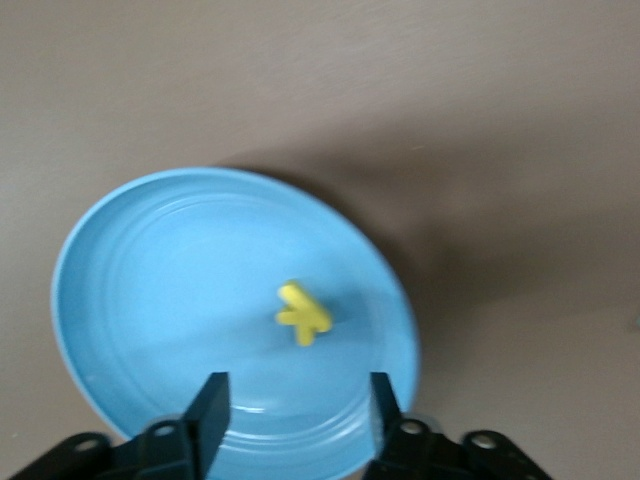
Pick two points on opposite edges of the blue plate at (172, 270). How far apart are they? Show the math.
Real span ≈ 19.2 cm
Edges: (66, 242), (407, 408)
Apparent span = √((407 − 66)² + (408 − 242)²) = 379 px
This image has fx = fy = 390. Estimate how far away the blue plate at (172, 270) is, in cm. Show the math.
Distance = focal length × real span ÷ apparent span = 390 × 19.2 ÷ 379 = 19.8 cm
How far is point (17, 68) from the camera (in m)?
0.194
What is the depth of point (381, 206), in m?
0.190
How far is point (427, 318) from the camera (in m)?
0.206
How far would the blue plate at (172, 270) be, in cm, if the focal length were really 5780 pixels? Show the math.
Distance = focal length × real span ÷ apparent span = 5780 × 19.2 ÷ 379 = 292.8 cm
